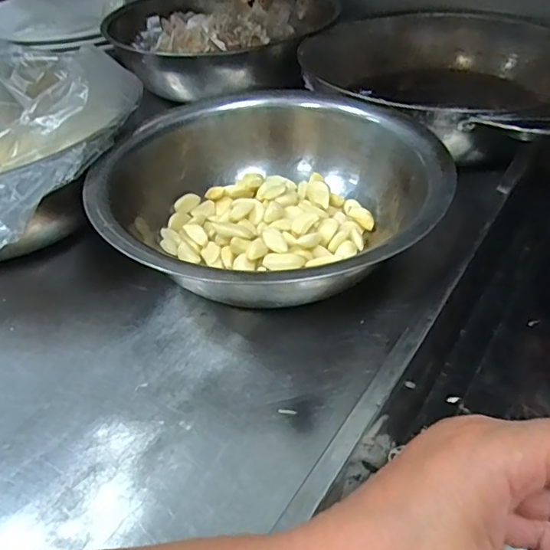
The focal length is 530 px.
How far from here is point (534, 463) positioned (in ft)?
0.557

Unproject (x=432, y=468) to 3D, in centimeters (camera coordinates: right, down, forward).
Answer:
(5.1, 6.2, 17.2)

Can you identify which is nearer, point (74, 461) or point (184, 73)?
point (74, 461)

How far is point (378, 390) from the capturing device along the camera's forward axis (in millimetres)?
292

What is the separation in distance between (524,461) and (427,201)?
25.0cm

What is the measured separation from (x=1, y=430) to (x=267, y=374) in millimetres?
178

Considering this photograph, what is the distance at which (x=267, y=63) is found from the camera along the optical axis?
2.266ft

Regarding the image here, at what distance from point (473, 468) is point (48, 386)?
30.2 cm

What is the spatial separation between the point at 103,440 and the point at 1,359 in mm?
119

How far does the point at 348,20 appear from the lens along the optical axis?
2.261ft

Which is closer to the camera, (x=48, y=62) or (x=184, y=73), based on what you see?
(x=48, y=62)

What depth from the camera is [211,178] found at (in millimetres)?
526

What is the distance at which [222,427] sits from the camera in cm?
34.0

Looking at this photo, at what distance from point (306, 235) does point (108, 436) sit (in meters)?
0.222

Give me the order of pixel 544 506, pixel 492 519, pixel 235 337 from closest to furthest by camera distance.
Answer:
pixel 492 519, pixel 544 506, pixel 235 337

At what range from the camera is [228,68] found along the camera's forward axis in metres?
0.691

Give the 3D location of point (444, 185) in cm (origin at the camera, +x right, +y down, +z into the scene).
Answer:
(12.4, -6.5, 39.0)

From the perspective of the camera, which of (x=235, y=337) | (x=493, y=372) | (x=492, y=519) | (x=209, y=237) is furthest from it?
(x=209, y=237)

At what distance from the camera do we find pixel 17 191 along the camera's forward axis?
1.260 feet

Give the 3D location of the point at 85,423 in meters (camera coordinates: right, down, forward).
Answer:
(-0.124, 0.098, 0.349)

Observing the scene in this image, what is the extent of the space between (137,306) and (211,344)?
0.080 meters

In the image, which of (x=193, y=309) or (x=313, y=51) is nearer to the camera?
(x=193, y=309)

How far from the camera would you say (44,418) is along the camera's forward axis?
1.157 ft
